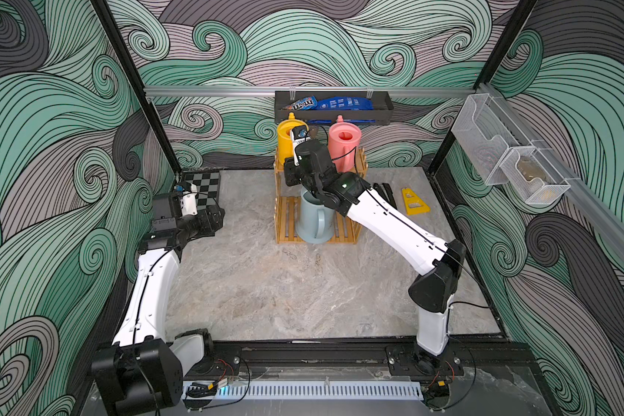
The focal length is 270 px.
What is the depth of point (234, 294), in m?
0.87
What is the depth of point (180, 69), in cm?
93.0
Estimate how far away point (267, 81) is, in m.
0.97
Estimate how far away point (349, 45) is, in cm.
86.9
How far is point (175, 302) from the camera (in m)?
0.86
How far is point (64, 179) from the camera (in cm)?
66.3
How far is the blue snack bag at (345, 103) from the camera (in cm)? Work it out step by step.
Edges: (317, 103), (373, 103)
True span ≈ 19.9 cm
Apparent span = 373 - 317 = 56 px
Depth = focal length × true span / apparent span = 270 × 19.9 / 56 = 95.9 cm
